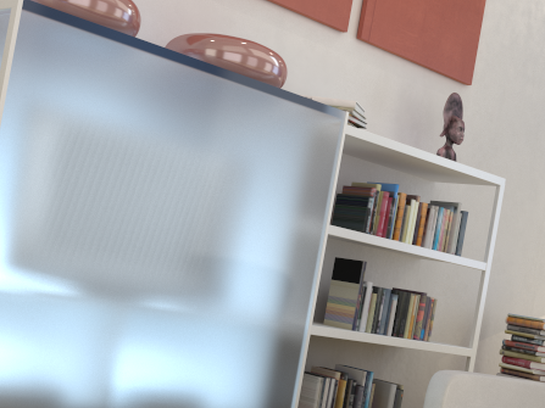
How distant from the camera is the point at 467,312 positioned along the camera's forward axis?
6581mm

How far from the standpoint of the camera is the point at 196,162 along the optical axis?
13.3 feet

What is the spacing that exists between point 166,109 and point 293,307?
107 cm

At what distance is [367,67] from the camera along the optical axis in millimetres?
5767

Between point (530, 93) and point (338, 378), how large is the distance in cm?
259

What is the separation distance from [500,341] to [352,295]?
1.94 metres

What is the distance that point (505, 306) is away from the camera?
22.5 feet

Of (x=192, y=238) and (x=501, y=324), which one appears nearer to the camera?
(x=192, y=238)

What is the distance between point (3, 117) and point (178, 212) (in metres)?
0.83

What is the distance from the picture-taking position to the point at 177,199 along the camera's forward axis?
4011 mm

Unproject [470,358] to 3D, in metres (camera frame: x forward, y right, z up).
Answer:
(5.83, 1.05, -0.83)

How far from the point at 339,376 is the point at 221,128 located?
1635 mm

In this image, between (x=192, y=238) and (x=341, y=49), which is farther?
(x=341, y=49)

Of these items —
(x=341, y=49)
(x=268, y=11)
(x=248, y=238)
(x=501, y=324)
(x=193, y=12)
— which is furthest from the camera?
(x=501, y=324)

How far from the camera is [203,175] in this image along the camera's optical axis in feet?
13.4

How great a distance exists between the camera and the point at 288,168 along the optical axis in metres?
4.42

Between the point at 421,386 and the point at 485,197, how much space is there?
121 cm

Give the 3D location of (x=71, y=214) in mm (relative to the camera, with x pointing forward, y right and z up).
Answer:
(3677, -692, -37)

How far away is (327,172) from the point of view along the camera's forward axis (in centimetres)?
459

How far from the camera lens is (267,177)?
434cm

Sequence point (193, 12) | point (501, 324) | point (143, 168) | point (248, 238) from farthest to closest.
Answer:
point (501, 324), point (193, 12), point (248, 238), point (143, 168)

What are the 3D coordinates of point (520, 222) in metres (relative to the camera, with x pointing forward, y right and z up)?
(6.90, 1.54, -0.12)

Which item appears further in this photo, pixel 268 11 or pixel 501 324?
pixel 501 324
